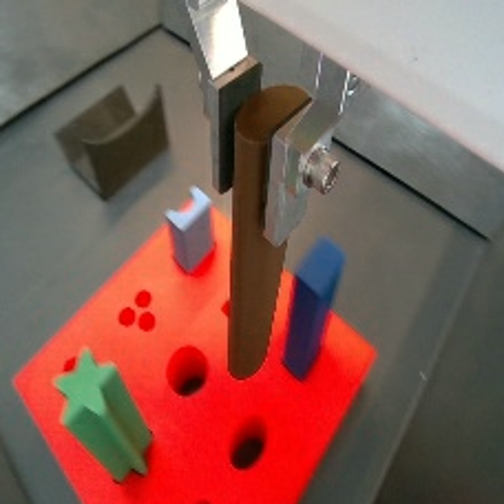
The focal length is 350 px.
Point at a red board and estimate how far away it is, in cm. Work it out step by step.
Position in the image: (231, 460)
Edges: (82, 308), (298, 497)
Apparent size = sqrt((298 - 82)^2 + (497 - 308)^2) = 287 px
True size: about 23.2 cm
Distance from the camera = focal length * true size / apparent size = 350 * 23.2 / 287 = 28.3 cm
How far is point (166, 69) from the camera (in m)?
0.62
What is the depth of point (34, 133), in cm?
54.3
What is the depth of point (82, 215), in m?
0.46
